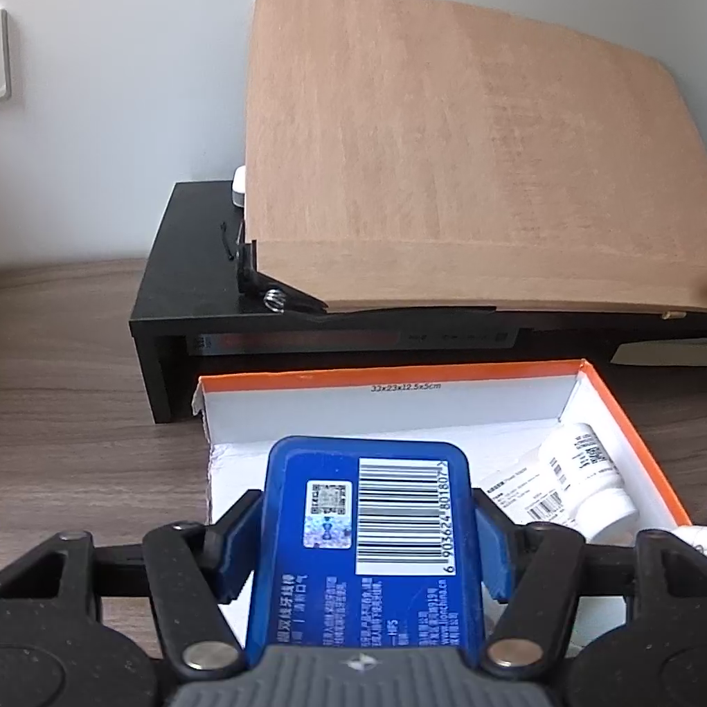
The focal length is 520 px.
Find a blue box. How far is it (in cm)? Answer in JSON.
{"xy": [368, 543], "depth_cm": 12.1}
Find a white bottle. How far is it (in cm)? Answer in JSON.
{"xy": [595, 496], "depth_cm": 21.4}
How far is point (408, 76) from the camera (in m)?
0.300
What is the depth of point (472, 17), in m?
0.328
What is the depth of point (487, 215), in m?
0.286
